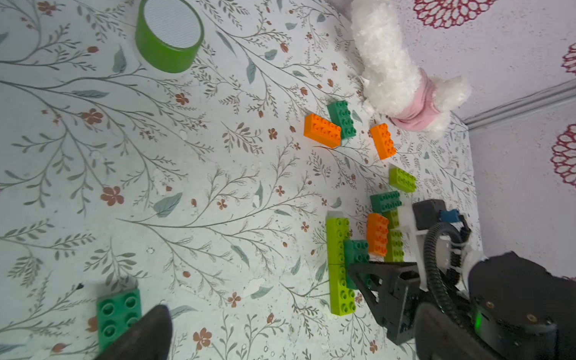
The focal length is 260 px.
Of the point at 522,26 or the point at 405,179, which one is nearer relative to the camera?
the point at 405,179

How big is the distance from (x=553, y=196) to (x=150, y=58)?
3.113 feet

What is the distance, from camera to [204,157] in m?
0.31

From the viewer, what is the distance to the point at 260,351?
0.30 metres

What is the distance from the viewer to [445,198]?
626mm

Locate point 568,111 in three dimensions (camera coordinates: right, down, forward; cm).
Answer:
(75.1, -17.4, 65.2)

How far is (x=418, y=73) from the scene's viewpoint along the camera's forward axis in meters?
0.45

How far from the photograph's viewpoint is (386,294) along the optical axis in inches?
11.60

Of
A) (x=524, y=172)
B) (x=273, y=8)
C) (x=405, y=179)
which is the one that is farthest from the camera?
(x=524, y=172)

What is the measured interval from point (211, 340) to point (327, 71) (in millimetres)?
424

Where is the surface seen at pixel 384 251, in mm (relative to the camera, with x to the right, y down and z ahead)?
(161, 112, 426)

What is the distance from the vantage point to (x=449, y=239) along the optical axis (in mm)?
271

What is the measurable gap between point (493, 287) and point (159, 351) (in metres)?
0.22

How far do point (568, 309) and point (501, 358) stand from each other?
0.169ft

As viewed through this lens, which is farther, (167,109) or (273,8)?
(273,8)

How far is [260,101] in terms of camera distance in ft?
1.21

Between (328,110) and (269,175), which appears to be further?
(328,110)

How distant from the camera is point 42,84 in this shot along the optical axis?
0.789 feet

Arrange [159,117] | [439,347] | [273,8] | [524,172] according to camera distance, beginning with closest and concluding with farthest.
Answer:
1. [439,347]
2. [159,117]
3. [273,8]
4. [524,172]

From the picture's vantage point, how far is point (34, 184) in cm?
22.6

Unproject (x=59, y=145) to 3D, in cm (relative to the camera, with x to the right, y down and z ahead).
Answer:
(-20.8, -3.0, 24.0)

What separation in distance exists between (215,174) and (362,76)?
1.112ft

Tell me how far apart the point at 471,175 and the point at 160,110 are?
0.82 meters
